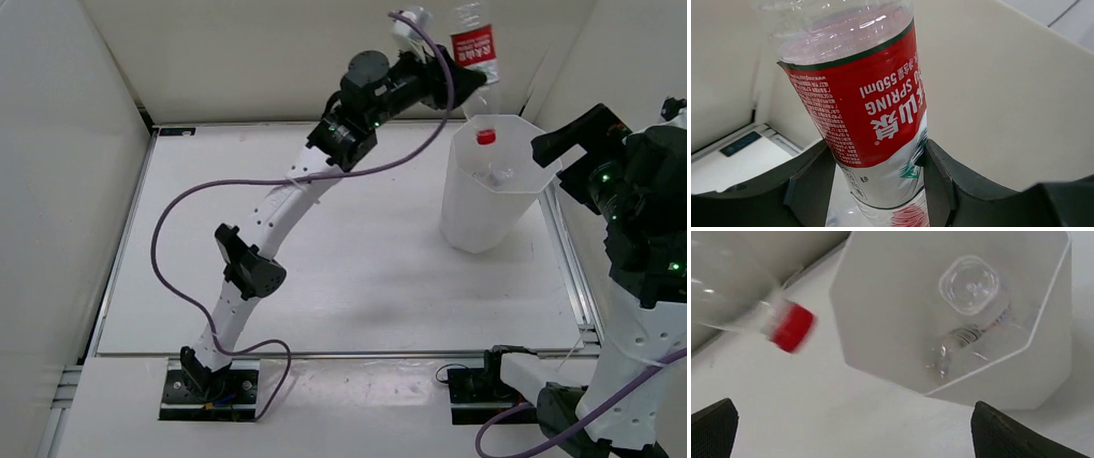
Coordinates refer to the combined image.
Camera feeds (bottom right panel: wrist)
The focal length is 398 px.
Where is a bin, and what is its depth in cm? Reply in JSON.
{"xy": [849, 268], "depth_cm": 41.1}
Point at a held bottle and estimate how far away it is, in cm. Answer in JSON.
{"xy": [697, 268], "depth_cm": 22.1}
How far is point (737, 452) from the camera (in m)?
0.84
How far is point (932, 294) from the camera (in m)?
0.51
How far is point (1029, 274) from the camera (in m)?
0.49
